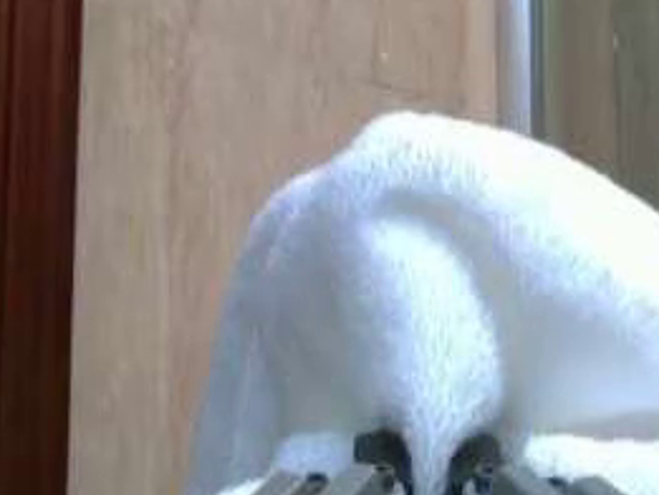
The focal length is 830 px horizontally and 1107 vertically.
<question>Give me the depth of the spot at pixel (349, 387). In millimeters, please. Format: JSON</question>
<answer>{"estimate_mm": 203}</answer>
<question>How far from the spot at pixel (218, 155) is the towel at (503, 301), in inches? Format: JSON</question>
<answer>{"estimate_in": 18.1}</answer>
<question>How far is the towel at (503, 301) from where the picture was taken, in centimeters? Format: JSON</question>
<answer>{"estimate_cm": 19.8}</answer>
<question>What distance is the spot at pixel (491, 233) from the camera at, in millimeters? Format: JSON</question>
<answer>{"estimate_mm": 199}</answer>
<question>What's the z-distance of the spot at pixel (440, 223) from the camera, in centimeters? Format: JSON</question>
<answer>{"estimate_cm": 20.1}</answer>
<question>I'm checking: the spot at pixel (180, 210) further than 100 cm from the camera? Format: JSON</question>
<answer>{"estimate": false}</answer>
